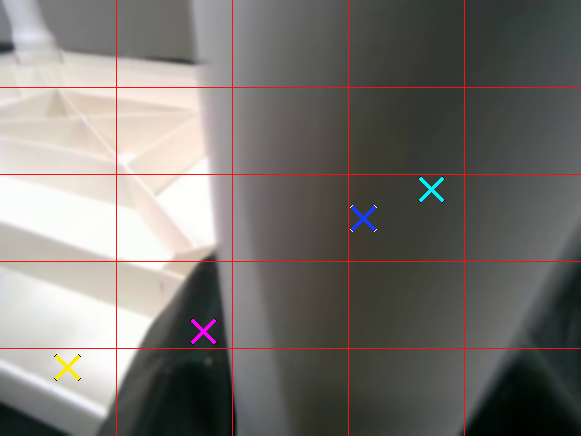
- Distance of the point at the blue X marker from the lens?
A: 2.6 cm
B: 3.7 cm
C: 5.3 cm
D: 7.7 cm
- C
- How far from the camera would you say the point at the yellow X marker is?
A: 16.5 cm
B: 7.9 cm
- A
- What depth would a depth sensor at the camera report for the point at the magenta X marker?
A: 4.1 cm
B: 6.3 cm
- B
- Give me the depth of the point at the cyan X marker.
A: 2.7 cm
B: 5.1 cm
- B
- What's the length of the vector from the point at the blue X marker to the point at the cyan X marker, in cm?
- 1.0 cm
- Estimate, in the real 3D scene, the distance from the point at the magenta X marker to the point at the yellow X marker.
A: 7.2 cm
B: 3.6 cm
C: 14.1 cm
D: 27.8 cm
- C
